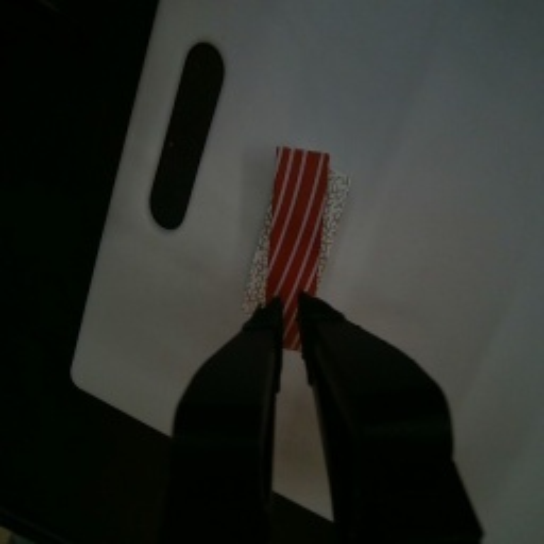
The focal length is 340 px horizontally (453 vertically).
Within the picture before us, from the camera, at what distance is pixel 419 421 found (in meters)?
0.071

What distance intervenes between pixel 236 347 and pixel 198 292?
0.112m

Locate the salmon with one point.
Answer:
(304, 205)

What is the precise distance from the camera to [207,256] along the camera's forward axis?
0.201m

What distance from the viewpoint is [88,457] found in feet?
0.755

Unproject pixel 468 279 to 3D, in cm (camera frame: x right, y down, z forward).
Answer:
(11.6, 0.3, 19.6)

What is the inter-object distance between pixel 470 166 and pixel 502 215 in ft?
0.094

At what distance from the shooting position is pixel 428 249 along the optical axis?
195 millimetres

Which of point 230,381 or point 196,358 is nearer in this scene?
point 230,381

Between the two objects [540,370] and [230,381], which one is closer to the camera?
[230,381]

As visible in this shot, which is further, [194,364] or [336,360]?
[194,364]

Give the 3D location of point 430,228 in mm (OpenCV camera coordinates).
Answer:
(92, -19, 193)

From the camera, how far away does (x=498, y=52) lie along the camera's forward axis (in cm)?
17.5

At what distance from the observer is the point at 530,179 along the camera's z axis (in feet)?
0.605

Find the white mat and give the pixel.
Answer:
[423,128]

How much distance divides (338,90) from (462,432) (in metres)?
0.176

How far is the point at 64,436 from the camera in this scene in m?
0.229

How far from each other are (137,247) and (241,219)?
0.217ft

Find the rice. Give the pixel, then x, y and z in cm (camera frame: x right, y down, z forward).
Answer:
(258, 277), at (-0.7, 0.2, 18.3)

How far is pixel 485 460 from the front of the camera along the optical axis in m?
0.213
